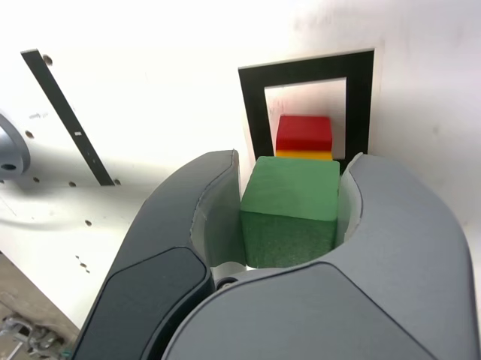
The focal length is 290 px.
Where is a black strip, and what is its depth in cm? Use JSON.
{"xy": [32, 56], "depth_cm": 25.6}
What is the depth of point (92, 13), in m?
0.223
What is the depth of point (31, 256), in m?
0.486
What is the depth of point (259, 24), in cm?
20.5
